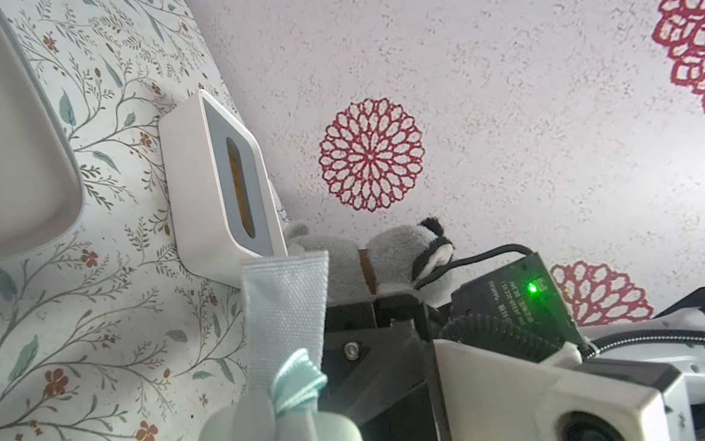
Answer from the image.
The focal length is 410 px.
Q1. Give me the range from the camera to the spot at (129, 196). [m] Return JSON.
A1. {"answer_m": 0.320}

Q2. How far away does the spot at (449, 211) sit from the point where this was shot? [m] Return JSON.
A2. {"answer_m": 0.691}

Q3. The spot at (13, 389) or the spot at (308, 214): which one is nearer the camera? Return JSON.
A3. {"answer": "spot at (13, 389)"}

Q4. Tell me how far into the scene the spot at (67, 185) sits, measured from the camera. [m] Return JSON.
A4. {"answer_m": 0.215}

